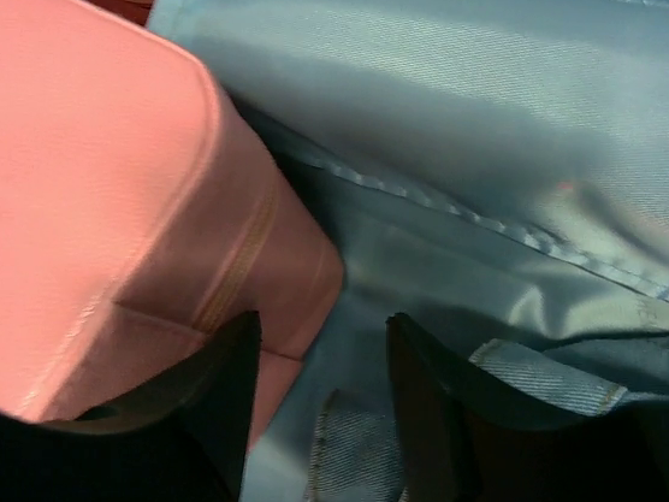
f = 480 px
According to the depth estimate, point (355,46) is 126 mm from the camera.
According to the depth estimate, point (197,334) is 123 mm from the camera.
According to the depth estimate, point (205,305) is 119 mm from the camera.
